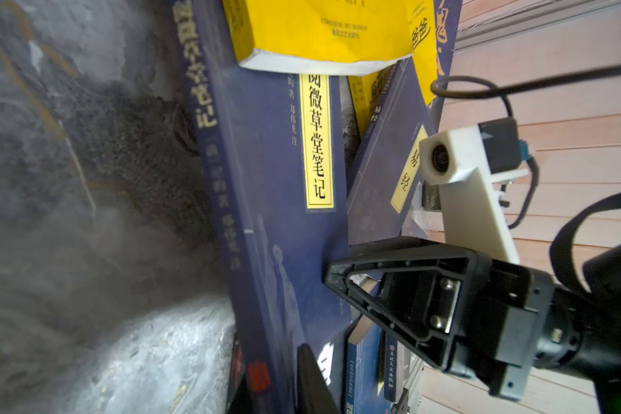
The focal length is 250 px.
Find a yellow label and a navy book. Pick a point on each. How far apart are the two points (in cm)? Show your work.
Yellow label: at (405, 180), depth ≈ 27.3 cm
Navy book: at (267, 119), depth ≈ 11.4 cm
Difference in the image plane ≈ 14.5 cm
Depth difference = 27.3 - 11.4 = 15.9 cm
Straight-line distance = sqrt(difference in the image plane^2 + depth difference^2) = sqrt(14.5^2 + 15.9^2) = 21.5 cm
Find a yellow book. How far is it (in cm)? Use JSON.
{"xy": [328, 33], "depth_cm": 12.3}
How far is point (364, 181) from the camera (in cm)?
21.2
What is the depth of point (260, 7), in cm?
9.4
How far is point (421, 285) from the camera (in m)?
0.143
